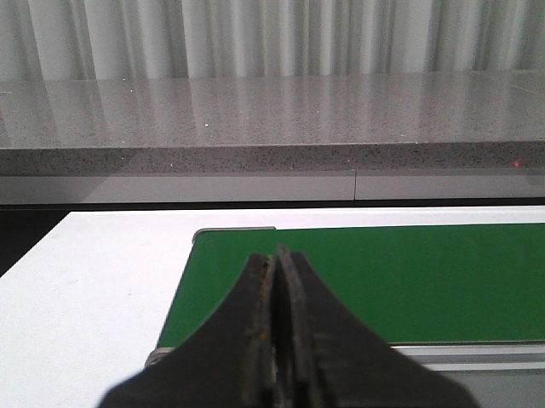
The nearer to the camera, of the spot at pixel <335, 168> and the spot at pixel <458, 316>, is the spot at pixel <458, 316>.
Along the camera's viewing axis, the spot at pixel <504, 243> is 376 mm out.
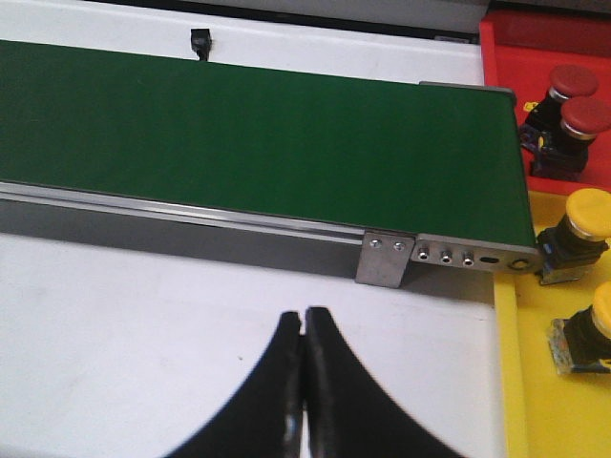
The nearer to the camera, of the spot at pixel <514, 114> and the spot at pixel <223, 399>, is the spot at pixel <223, 399>.
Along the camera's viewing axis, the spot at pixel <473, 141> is 349 mm out.
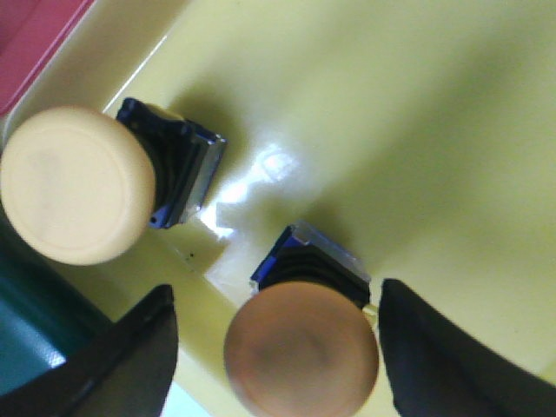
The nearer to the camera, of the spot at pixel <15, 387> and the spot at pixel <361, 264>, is the spot at pixel <15, 387>.
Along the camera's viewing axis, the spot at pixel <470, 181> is 161 mm out.
